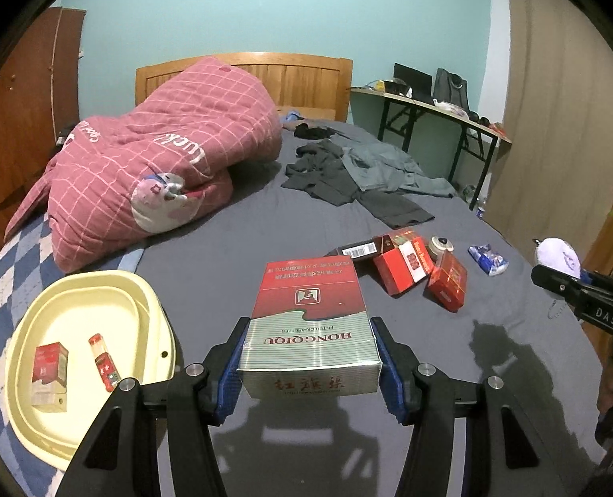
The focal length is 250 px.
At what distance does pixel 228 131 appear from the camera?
39.7cm

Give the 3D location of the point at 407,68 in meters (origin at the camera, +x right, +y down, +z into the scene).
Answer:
(0.735, -1.346, 1.343)

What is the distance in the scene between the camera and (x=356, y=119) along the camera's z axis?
158.7 centimetres

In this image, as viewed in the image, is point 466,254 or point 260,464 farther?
point 466,254

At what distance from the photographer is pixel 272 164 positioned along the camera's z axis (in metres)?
0.703

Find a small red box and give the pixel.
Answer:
(50,371)

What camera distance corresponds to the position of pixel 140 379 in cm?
16.5

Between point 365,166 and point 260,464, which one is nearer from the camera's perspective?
point 260,464

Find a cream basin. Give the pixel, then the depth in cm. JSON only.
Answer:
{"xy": [156, 306], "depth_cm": 23.0}

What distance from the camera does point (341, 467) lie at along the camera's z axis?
146mm

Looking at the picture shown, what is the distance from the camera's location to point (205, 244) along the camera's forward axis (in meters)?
0.381

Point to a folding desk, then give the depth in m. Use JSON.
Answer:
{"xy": [434, 107], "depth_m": 1.076}

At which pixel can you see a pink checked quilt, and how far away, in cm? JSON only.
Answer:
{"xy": [148, 166], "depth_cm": 30.3}

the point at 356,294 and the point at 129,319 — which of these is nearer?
the point at 356,294

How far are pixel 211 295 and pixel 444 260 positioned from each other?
1.072ft

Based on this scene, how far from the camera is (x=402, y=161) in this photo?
2.699 ft

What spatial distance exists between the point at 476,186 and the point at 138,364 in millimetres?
2305

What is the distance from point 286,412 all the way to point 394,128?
5.770 ft

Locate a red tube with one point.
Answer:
[104, 361]

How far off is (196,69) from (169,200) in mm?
418

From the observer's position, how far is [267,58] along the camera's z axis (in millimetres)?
1211

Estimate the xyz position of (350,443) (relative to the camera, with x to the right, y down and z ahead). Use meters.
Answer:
(0.039, 0.173, 0.166)
